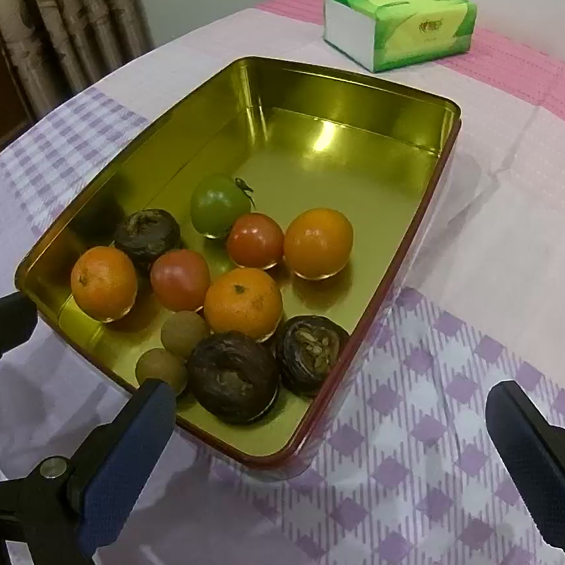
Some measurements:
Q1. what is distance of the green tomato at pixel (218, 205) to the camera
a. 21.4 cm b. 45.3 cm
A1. a

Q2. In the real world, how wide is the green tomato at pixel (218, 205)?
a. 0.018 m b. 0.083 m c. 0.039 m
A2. c

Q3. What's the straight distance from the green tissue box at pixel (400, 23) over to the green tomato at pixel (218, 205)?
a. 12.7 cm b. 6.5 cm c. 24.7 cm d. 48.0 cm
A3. c

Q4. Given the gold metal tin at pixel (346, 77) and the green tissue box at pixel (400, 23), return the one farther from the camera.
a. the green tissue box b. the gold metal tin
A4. a

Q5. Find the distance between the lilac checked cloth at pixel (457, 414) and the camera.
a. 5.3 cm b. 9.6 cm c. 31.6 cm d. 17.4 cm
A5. d

